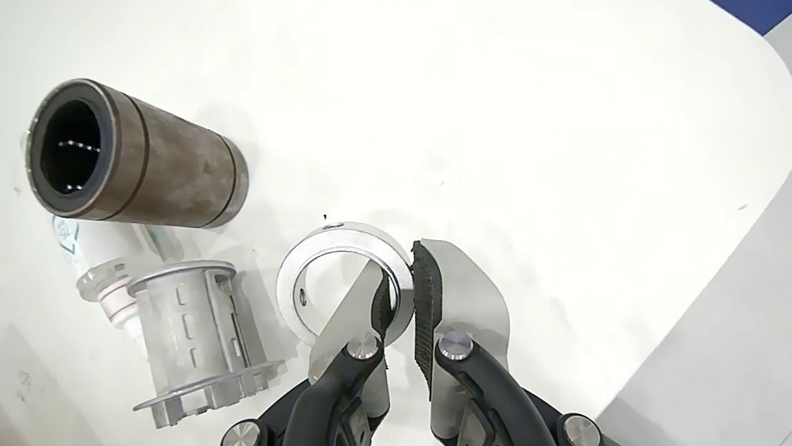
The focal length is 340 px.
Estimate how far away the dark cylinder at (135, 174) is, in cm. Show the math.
Actual size ≈ 4.8 cm
Opposite edges: (132, 223), (141, 101)
Size in the image = √((141 − 132)² + (223 − 101)²) = 122 px
Distance = focal length × actual size / size in the image = 340 × 4.8 / 122 = 13.4 cm
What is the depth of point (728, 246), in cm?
14.2
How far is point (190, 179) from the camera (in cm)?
14.6
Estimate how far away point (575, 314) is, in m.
0.153
